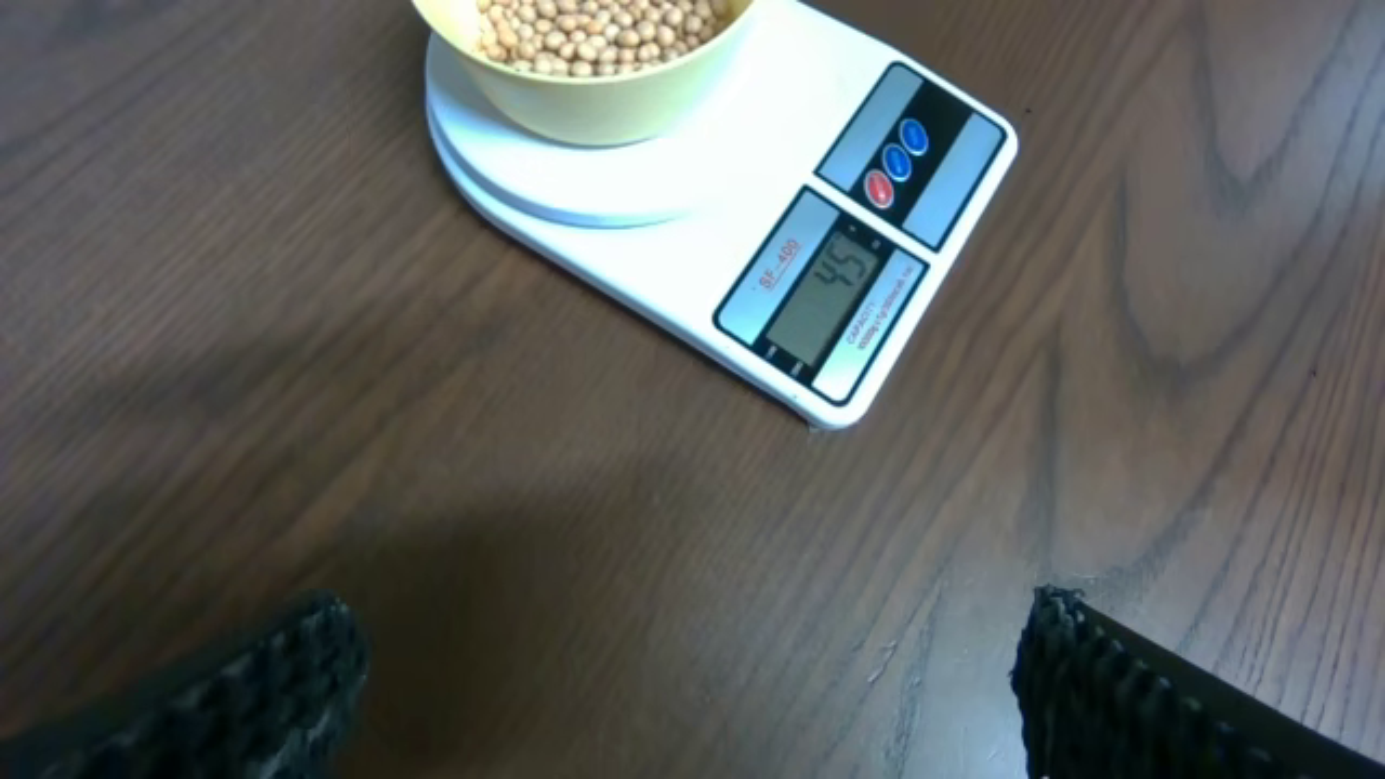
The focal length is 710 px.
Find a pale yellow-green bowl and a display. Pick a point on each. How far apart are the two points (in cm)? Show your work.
Pale yellow-green bowl: at (602, 109), depth ≈ 21.5 cm
Display: at (838, 273), depth ≈ 25.2 cm
Offset across the image ≈ 9.1 cm
Depth offset = 25.2 - 21.5 = 3.7 cm
Total distance = sqrt(offset across the image^2 + depth offset^2) = sqrt(9.1^2 + 3.7^2) = 9.8 cm
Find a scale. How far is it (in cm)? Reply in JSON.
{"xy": [771, 226], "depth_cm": 25.4}
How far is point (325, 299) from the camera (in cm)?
26.5
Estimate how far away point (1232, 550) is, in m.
0.238
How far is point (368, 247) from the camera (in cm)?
27.3
